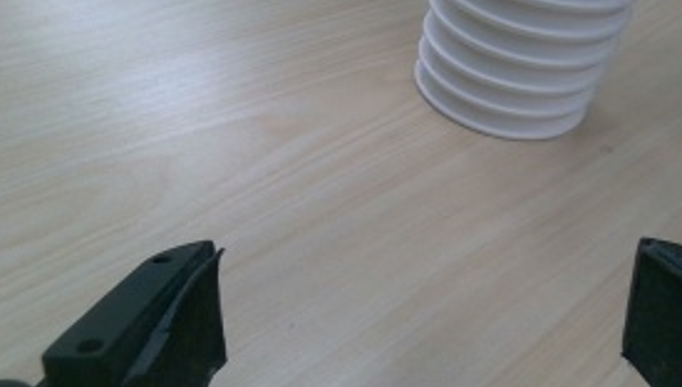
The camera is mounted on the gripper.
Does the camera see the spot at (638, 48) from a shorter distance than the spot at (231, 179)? nope
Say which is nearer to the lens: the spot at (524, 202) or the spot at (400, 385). the spot at (400, 385)
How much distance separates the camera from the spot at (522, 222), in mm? 211 millimeters
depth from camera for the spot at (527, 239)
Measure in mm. 205 millimeters
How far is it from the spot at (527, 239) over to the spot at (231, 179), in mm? 118 millimeters
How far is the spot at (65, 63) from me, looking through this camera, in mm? 262 millimeters
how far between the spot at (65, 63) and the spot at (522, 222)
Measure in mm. 218 millimeters
